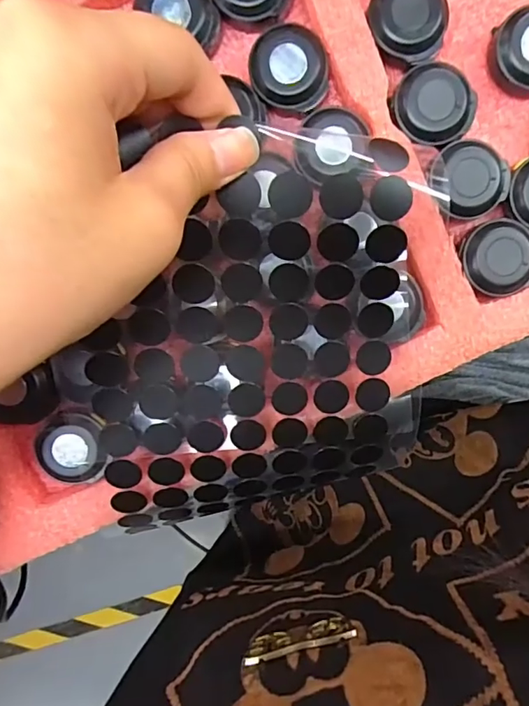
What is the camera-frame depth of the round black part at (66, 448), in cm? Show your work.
Edge pixels: (36, 456), (107, 456)
Physical size parallel to the image plane ≈ 2.8 cm
Size in the image = 107 - 36 = 71 px
Focal length ≈ 500 px
Depth = focal length · physical size / size in the image = 500 · 2.8 / 71 = 19.7 cm
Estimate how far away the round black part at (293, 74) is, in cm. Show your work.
Edge pixels: (288, 23), (288, 112)
Physical size parallel to the image plane ≈ 3.3 cm
Size in the image = 112 - 23 = 89 px
Depth = focal length · physical size / size in the image = 500 · 3.3 / 89 = 18.5 cm
